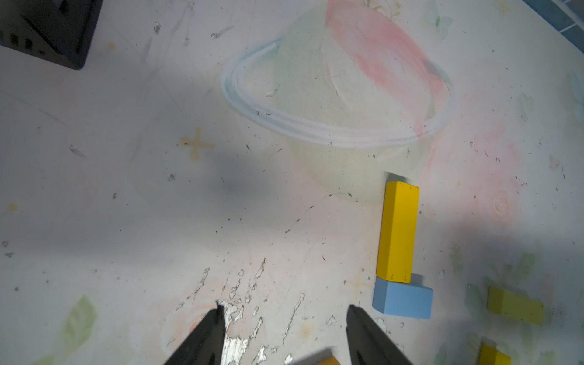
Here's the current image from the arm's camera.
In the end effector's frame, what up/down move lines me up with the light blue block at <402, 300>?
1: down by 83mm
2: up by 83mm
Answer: 1
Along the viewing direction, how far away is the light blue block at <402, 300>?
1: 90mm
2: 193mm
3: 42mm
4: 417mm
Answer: 2
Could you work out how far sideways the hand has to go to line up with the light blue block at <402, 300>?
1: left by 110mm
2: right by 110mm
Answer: 2
